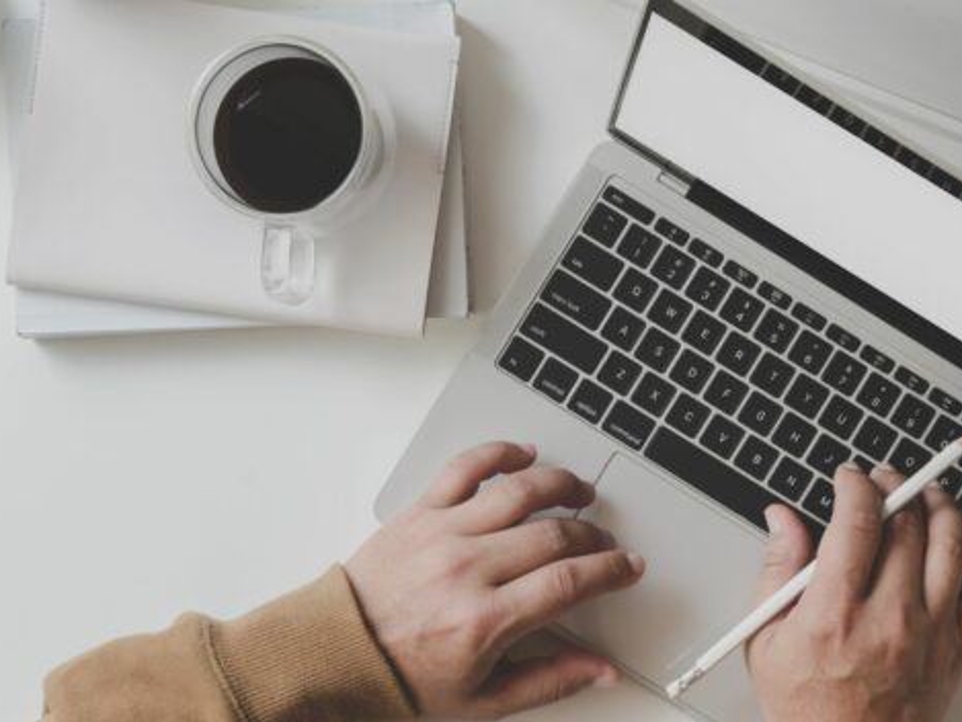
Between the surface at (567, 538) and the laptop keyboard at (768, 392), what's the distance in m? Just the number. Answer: 0.114
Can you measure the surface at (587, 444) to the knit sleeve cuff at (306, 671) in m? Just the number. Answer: 0.160
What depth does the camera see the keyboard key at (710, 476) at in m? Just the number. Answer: 0.628
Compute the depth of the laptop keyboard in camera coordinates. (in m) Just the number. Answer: 0.630
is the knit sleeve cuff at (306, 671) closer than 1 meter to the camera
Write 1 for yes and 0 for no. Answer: 1
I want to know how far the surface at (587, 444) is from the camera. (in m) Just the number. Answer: 0.629
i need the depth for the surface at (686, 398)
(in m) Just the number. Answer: 0.629
